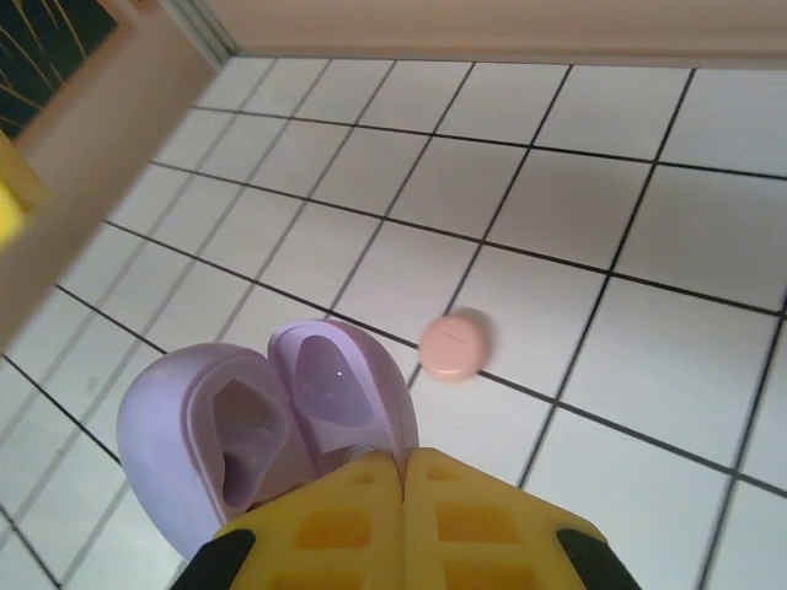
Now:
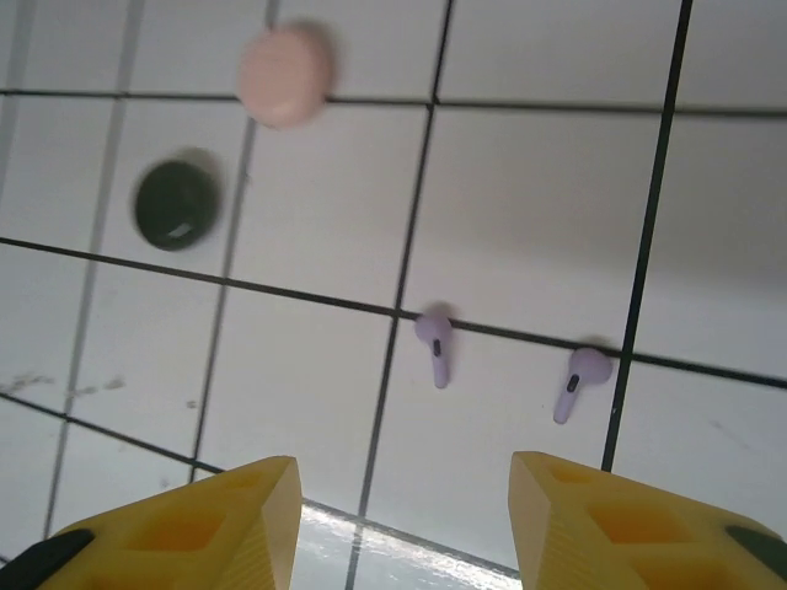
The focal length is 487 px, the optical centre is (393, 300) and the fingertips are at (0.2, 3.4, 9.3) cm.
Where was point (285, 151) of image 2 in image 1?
[438, 396]
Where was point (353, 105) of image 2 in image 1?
[496, 381]
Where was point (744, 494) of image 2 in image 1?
out of view
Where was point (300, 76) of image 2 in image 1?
[466, 354]
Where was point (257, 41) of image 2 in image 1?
[441, 320]
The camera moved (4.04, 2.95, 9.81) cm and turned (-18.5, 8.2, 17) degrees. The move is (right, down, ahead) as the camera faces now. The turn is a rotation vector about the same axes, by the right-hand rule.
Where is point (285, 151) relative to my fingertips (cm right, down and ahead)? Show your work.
Same point in image 1: (438, 396)
Lens distortion: small
Without the rotation = (438, 396) rotated by (18.5, -8.2, -17) degrees = (371, 232)
Shift in x = 371 - 285 = 86 px
Pixels from centre = 371 - 393 = -22 px
Depth = (focal length × move right - pixels from centre × move ahead) / shift = (487 × 4.04 - (-22) × 9.81) / 86 = (1967.48 - (-215.82)) / 86 = 2183.3 / 86 = 25.4 cm
Right of the camera = (x - centre x) × depth / focal length = (285 - 393) × 25.4 / 487 = -5.6 cm
Down from the camera = (y - centre y) × depth / focal length = (151 - 300) × 25.4 / 487 = -7.8 cm
Offset = (right, down, depth) - fingertips = (-5.6, -7.8, 25.4) - (0.2, 3.4, 9.3) = (-5.8, -11.2, 16.1) cm
Between the fingers? no
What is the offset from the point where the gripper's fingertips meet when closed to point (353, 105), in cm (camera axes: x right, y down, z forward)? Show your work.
Same point in image 1: (496, 381)
Lens distortion: small
Without the rotation = (496, 381) rotated by (18.5, -8.2, -17) degrees = (421, 201)
Shift in y = 201 - 105 = 96 px
Pixels from centre = 201 - 300 = -99 px
Depth = (focal length × move down - pixels from centre × move ahead) / shift = (487 × 2.95 - (-99) × 9.81) / 96 = (1436.65 - (-971.19)) / 96 = 2407.84 / 96 = 25.1 cm
Right of the camera = (x - centre x) × depth / focal length = (353 - 393) × 25.1 / 487 = -2.1 cm
Down from the camera = (y - centre y) × depth / focal length = (105 - 300) × 25.1 / 487 = -10.1 cm
Offset = (right, down, depth) - fingertips = (-2.1, -10.1, 25.1) - (0.2, 3.4, 9.3) = (-2.3, -13.5, 15.8) cm
Between the fingers? no
